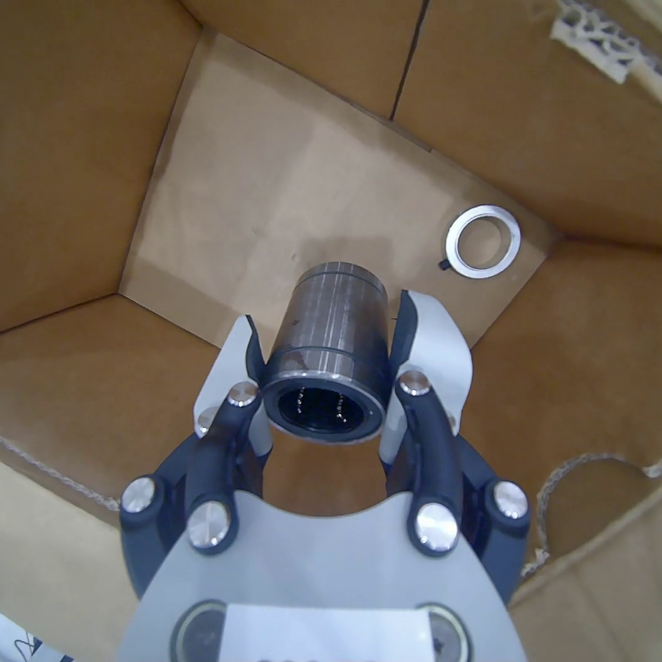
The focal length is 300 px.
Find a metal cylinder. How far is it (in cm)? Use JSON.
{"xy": [327, 382], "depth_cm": 9.8}
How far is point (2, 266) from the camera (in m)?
0.149
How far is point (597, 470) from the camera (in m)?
0.114
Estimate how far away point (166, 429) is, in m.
0.175
